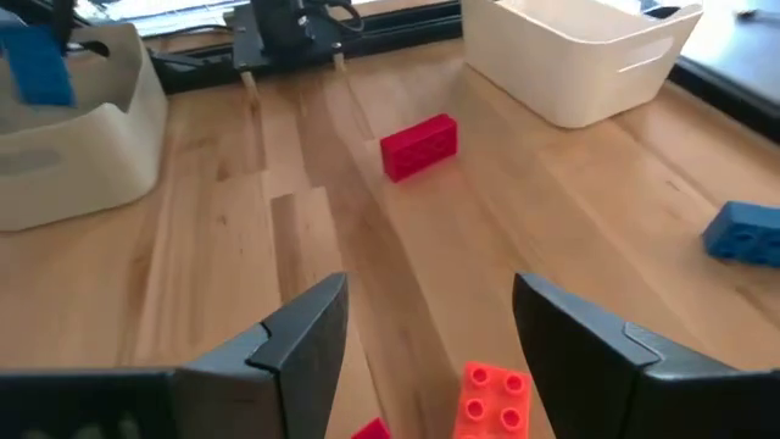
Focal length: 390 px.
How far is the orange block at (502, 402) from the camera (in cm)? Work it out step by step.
Real size ≈ 3.2 cm
Edge pixels: (459, 400), (530, 404)
Size in the image = √((530 - 459)² + (404 - 400)²) = 71 px
Distance = focal length × real size / size in the image = 390 × 3.2 / 71 = 17.6 cm
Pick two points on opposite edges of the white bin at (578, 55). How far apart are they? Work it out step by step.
Real size ≈ 19.1 cm
Edge pixels: (469, 64), (673, 64)
Size in the image = 673 - 469 = 204 px
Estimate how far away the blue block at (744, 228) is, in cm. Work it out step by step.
Real size ≈ 3.6 cm
Edge pixels: (739, 260), (748, 203)
Size in the image = √((748 - 739)² + (260 - 203)²) = 58 px
Distance = focal length × real size / size in the image = 390 × 3.6 / 58 = 24.2 cm
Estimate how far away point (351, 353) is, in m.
0.22
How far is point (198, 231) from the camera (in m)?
0.30
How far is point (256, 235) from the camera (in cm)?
29.1
